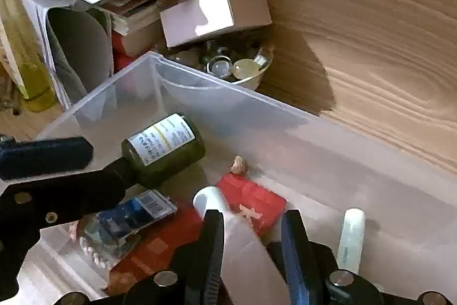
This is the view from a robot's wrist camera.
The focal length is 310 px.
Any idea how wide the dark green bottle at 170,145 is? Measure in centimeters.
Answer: 5 cm
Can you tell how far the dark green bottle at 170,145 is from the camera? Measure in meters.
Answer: 0.21 m
